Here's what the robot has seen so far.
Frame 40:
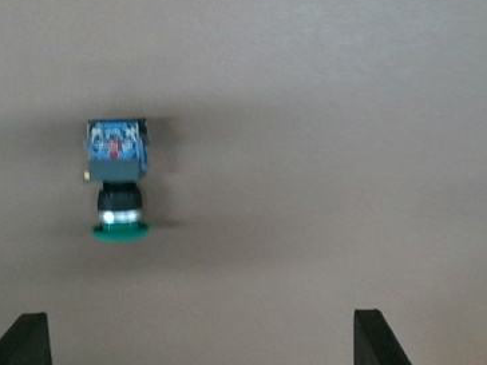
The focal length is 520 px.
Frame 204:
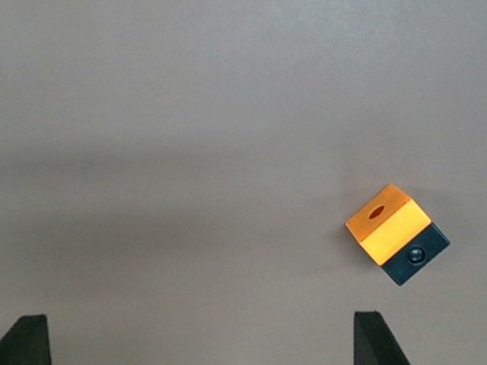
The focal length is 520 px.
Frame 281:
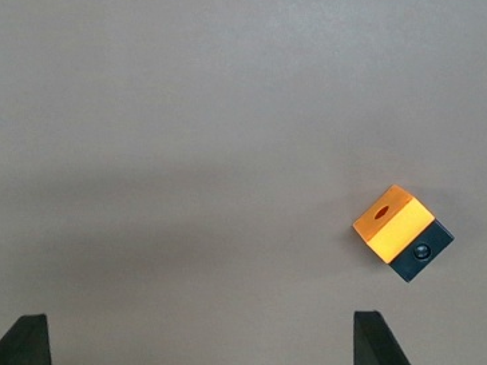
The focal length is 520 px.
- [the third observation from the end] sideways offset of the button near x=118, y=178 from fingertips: 6 centimetres left
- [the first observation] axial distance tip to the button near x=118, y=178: 17 centimetres
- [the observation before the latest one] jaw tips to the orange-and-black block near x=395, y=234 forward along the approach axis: 36 centimetres
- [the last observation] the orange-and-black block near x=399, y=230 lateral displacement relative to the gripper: 19 centimetres right
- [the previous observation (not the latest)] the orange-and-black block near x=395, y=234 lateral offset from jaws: 18 centimetres right
